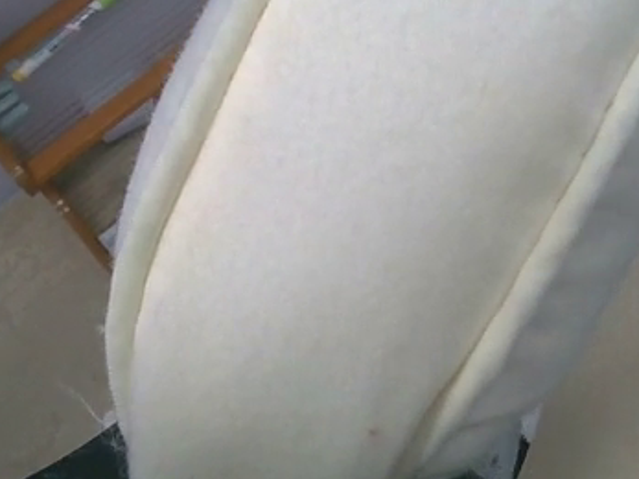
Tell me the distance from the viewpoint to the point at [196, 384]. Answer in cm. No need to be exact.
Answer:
It's 7 cm away.
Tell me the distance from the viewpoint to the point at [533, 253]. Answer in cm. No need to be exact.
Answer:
It's 7 cm away.
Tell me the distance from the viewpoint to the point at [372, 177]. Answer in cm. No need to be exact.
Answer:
It's 6 cm away.
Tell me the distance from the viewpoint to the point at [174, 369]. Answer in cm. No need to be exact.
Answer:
It's 7 cm away.
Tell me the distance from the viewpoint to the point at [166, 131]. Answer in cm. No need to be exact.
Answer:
It's 7 cm away.
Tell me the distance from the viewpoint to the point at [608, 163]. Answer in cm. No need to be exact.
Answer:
It's 7 cm away.
